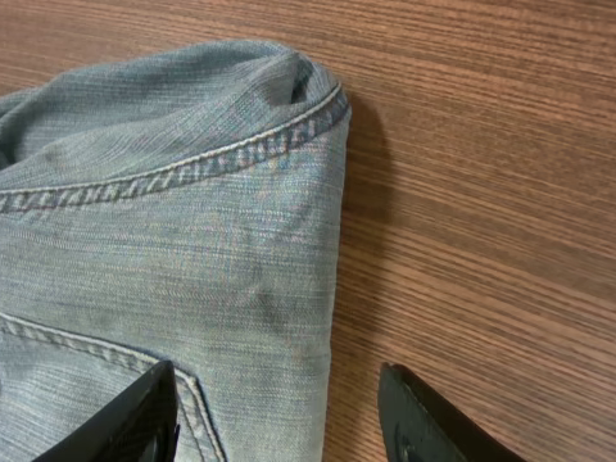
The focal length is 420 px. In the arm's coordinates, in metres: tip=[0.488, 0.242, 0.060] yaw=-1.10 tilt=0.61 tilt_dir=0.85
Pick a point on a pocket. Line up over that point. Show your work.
Pocket: at (48, 374)
Where the gripper would land: (330, 343)
Gap right in the picture ≈ -0.134 m
Gap up in the picture ≈ -0.021 m
Picture right, in the arm's axes = (cos(yaw), sin(yaw)) = (cos(-1.10), sin(-1.10)) = (0.454, -0.891)
Picture up, in the arm's axes = (-sin(yaw), cos(yaw)) = (0.891, 0.454)
Move = gap right × picture right + gap up × picture up = -0.134 × (0.454, -0.891) + (-0.021) × (0.891, 0.454) = (-0.080, 0.110) m
Target = tip + move = (0.488, 0.242) + (-0.080, 0.110) = (0.408, 0.352) m
Distance to move = √((-0.080)² + 0.110²) = 0.136 m
Lined up before the move (within 0.02 m)? 0.136 ≥ 0.02, so no
